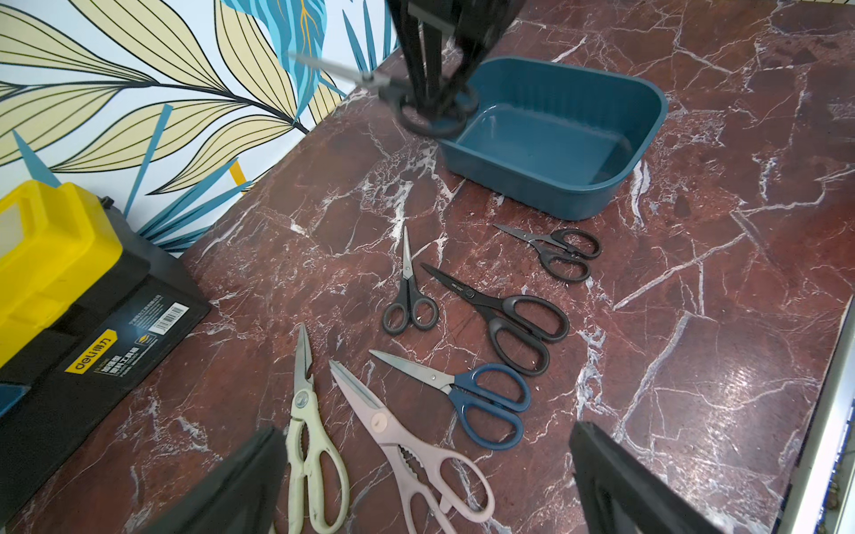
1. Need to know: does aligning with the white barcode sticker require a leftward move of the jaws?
yes
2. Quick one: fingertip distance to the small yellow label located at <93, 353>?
44.4 cm
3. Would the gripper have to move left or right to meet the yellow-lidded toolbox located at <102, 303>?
left
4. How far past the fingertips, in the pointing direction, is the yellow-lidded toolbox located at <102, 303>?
19.9 cm
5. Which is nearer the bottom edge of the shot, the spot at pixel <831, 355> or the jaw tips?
the jaw tips
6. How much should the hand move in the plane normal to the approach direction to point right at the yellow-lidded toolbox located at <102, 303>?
33.9 cm to the left, then 8.6 cm down
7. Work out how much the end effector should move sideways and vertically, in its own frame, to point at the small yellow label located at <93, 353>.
37.3 cm to the left, then 14.5 cm down
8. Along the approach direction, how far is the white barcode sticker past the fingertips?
25.3 cm
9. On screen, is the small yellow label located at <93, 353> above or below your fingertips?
above
